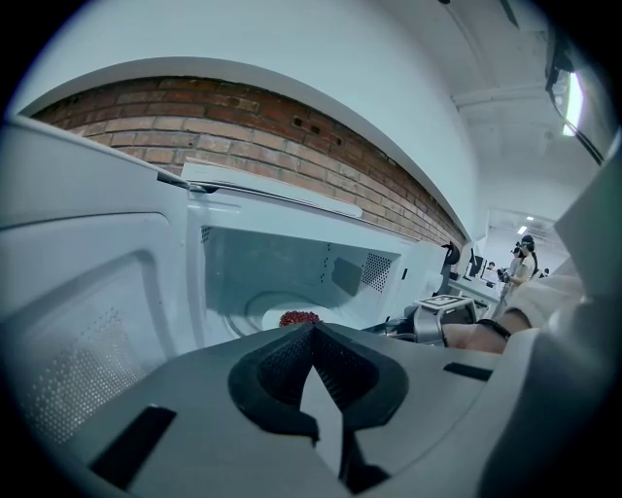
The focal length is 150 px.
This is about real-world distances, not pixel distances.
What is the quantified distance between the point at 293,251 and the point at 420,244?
1.031 ft

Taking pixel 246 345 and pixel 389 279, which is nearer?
pixel 246 345

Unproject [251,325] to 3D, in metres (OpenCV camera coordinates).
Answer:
(-0.110, 0.139, 0.246)

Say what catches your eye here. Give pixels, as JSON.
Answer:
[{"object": "microwave door", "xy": [87, 322]}, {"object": "food", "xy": [299, 317]}]

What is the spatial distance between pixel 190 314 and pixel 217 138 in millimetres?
543

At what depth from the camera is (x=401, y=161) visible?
637 mm

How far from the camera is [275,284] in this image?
0.410 metres

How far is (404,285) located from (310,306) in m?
0.220

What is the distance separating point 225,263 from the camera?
34.6 centimetres

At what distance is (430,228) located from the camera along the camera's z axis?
3.525ft

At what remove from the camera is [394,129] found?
0.492m

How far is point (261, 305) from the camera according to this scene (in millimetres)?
315

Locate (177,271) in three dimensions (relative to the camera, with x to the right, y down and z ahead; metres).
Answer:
(-0.100, 0.016, 0.088)

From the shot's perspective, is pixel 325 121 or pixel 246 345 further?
pixel 325 121

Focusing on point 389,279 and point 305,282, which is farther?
point 305,282

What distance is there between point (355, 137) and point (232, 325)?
82.5 centimetres

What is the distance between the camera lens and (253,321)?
258 mm

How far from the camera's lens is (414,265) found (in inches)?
9.69
